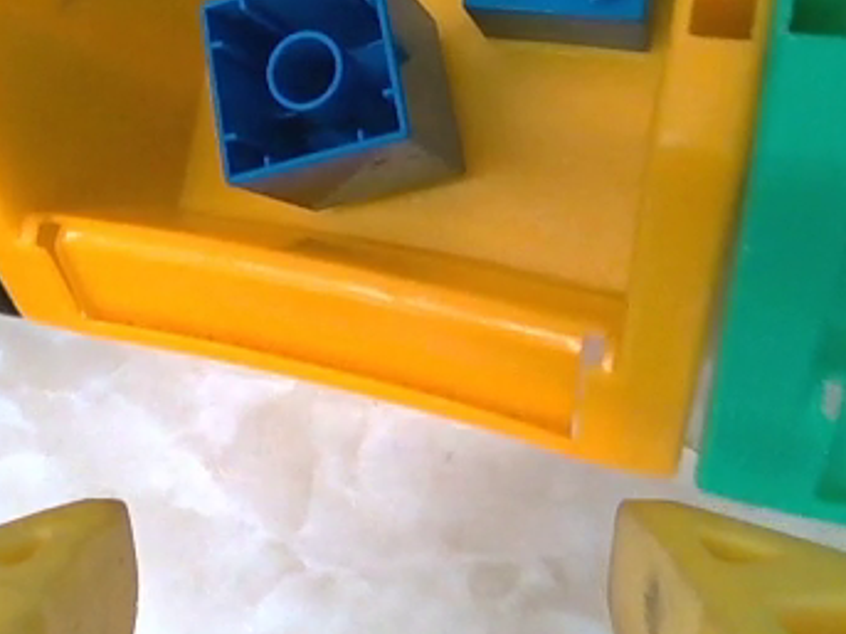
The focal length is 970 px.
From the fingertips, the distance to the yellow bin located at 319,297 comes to 2 inches.
